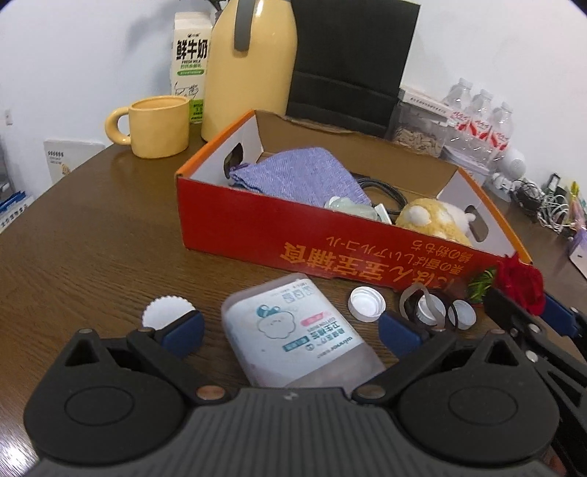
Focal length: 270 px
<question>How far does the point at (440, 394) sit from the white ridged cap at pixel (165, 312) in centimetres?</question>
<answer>About 16.1 cm</answer>
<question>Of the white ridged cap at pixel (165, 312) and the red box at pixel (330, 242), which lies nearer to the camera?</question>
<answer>The white ridged cap</answer>
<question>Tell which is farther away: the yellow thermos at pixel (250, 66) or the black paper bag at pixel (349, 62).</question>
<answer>The black paper bag</answer>
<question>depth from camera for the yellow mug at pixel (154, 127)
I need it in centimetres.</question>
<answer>About 32.1 cm</answer>
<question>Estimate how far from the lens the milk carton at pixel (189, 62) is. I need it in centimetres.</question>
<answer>About 39.7 cm</answer>
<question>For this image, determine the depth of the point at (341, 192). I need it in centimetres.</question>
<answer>About 30.1 cm</answer>
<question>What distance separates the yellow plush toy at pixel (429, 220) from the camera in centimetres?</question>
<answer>About 24.2 cm</answer>
